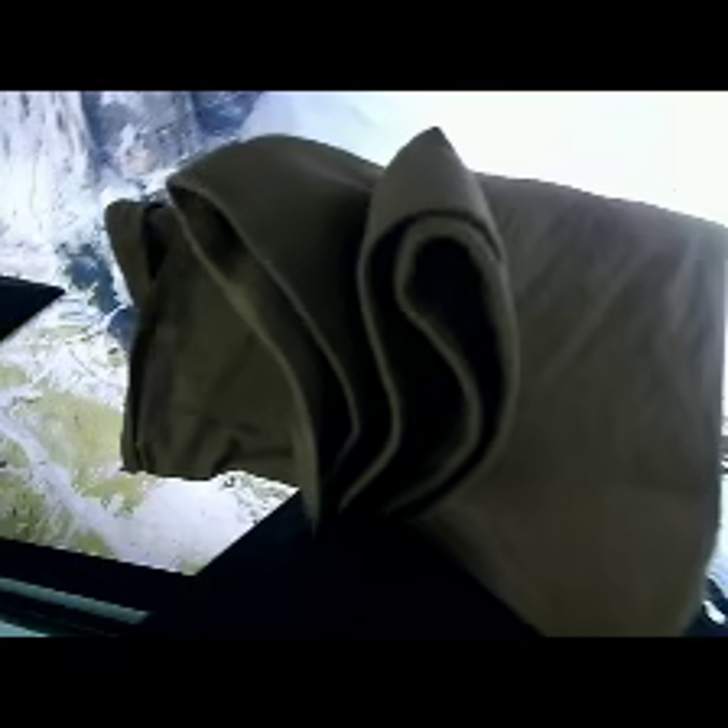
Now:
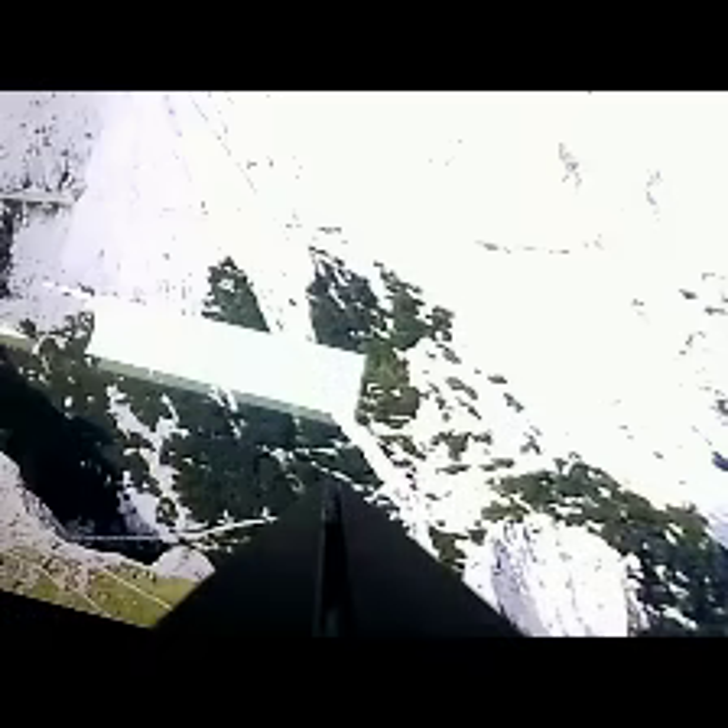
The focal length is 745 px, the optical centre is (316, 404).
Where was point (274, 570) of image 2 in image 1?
on the gripper
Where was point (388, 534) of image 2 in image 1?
on the gripper
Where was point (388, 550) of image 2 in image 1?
on the gripper
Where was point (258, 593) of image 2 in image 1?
on the gripper
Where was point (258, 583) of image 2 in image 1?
on the gripper
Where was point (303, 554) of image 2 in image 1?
on the gripper
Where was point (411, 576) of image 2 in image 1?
on the gripper
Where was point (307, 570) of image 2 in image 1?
on the gripper
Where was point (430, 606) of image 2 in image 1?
on the gripper
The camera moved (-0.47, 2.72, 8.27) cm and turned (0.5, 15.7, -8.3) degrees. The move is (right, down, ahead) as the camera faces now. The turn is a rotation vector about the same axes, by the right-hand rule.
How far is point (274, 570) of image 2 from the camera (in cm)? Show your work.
Match in image 1: it moves with the camera, so can't triangulate
Estimated depth: about 11.9 cm
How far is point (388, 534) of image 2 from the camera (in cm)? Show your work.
Match in image 1: it moves with the camera, so can't triangulate
Estimated depth: about 13.7 cm
